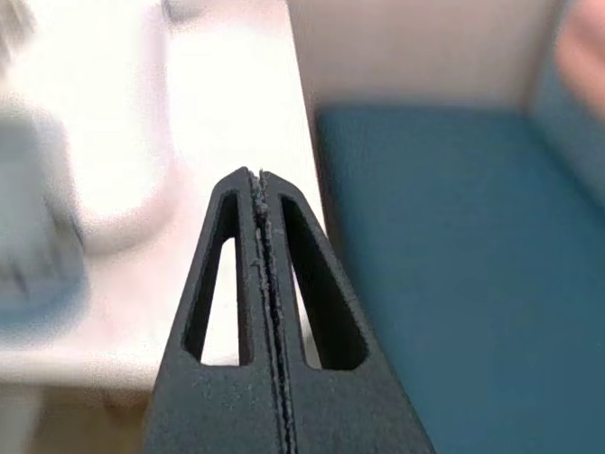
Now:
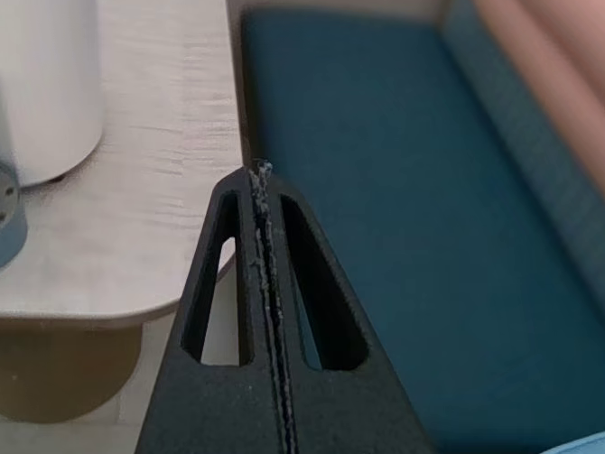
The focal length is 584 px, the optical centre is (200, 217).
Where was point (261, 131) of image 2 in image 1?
[342, 218]
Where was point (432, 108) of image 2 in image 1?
[529, 190]
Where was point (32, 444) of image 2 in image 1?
out of view
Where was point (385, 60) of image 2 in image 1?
[470, 145]
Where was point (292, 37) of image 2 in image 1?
[369, 127]
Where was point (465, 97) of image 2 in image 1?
[566, 179]
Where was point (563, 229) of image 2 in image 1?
out of view
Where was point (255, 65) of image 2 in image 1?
[332, 154]
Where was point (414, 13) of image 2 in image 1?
[497, 99]
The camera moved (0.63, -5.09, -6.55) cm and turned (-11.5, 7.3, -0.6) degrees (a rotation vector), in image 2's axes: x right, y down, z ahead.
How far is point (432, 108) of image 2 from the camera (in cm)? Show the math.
Match in image 1: (529, 190)
Lens distortion: small
With the camera's turn undone = (529, 190) rotated by (11.5, -7.3, 0.6) degrees = (445, 78)
Disparity in y = 78 - 108 = -30 px
Pixels from centre = 78 - 217 = -139 px
Depth = (focal length * move down - pixels from centre * move ahead) / disparity = (584 * (-5.09) - (-139) * (-6.55)) / (-30) = (-2972.56 - 910.45) / (-30) = -3883.01 / (-30) = 129.4 cm
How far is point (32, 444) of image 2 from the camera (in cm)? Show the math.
Match in image 1: out of view, so can't triangulate
Depth by eye: about 117.2 cm
